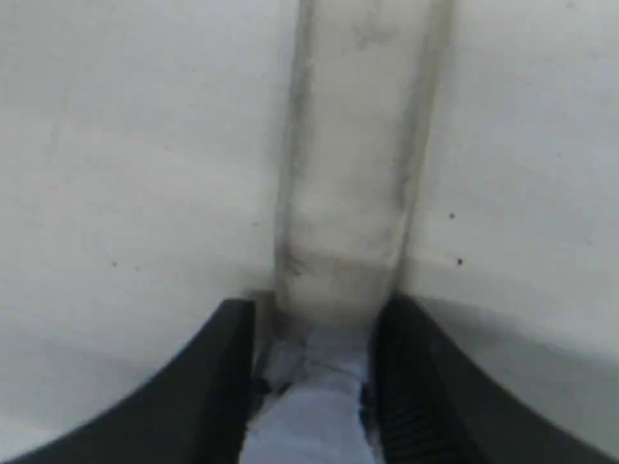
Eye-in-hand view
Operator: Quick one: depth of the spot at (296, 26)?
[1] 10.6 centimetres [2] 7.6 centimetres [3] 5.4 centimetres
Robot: [1] 10.6 centimetres
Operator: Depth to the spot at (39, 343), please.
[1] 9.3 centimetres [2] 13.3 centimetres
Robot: [2] 13.3 centimetres
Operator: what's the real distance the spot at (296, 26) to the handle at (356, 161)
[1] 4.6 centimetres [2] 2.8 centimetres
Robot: [2] 2.8 centimetres
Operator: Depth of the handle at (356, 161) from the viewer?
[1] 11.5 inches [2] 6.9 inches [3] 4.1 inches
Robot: [3] 4.1 inches
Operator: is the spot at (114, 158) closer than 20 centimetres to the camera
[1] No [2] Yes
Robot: [2] Yes
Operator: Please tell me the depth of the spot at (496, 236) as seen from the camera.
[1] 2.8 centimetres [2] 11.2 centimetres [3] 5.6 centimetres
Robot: [2] 11.2 centimetres
